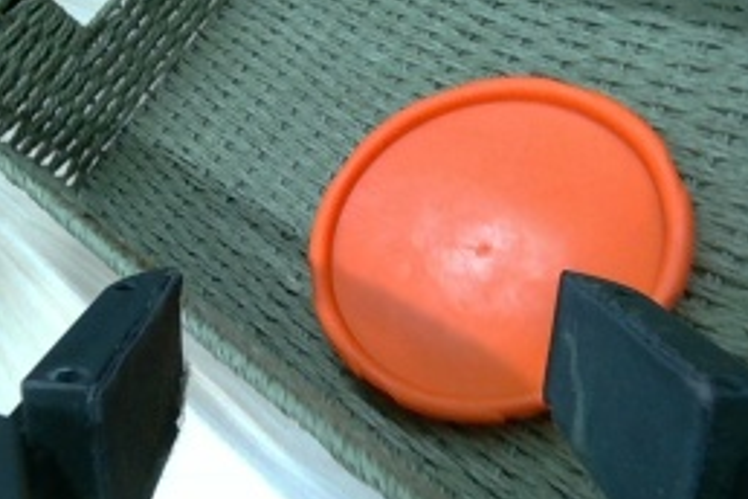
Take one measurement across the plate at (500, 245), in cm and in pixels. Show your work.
Real size ≈ 14.8 cm
Edges: (345, 362), (639, 121)
Apparent size = √((639 − 345)² + (362 − 121)²) = 380 px
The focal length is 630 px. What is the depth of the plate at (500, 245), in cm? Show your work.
Depth = focal length × real size ÷ apparent size = 630 × 14.8 ÷ 380 = 24.5 cm
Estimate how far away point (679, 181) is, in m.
0.228
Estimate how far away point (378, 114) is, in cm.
33.4
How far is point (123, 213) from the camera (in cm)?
39.4
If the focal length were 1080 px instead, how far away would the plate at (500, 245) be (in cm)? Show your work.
Depth = focal length × real size ÷ apparent size = 1080 × 14.8 ÷ 380 = 42.1 cm
